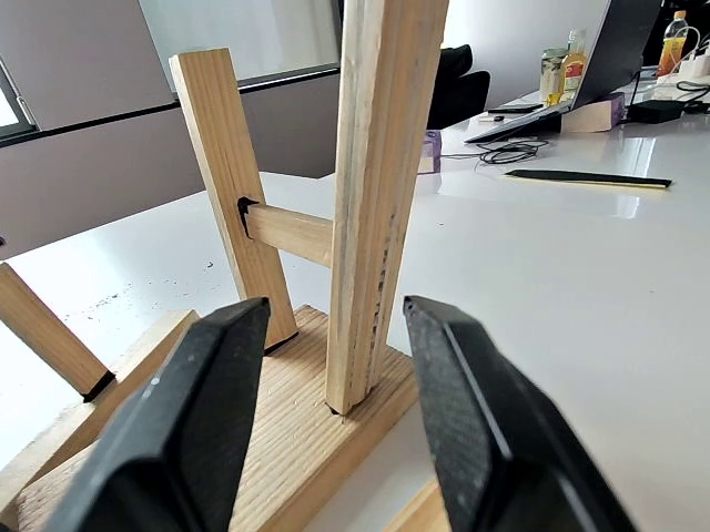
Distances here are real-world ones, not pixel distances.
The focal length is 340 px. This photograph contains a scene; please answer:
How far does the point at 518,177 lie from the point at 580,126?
12.26 inches

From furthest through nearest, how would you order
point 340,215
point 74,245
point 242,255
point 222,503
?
1. point 74,245
2. point 242,255
3. point 340,215
4. point 222,503

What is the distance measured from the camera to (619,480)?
171 millimetres

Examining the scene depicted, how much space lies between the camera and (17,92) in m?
1.001

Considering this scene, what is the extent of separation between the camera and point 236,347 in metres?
0.079

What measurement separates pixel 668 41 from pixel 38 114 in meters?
2.020

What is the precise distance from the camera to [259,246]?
0.253 meters

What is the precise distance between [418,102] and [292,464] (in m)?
0.190

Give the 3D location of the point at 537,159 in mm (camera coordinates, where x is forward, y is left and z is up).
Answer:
(642, -362, 240)

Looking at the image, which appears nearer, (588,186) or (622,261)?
(622,261)

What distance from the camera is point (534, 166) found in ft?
1.998

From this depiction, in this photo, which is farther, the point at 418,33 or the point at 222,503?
the point at 418,33

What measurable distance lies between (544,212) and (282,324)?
0.380m

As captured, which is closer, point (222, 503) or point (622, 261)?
point (222, 503)

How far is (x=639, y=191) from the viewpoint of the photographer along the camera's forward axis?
1.488 feet

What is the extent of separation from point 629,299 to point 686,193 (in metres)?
0.278

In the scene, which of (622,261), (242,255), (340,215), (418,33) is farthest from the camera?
(622,261)

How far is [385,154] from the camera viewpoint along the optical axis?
135mm

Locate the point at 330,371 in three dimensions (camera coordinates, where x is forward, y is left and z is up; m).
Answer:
(0.204, 0.010, -0.053)

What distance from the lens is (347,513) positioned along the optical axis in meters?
0.180

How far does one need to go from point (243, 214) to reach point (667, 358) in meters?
0.307

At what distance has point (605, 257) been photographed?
337mm

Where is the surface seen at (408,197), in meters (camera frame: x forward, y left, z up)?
(0.159, -0.029, 0.041)
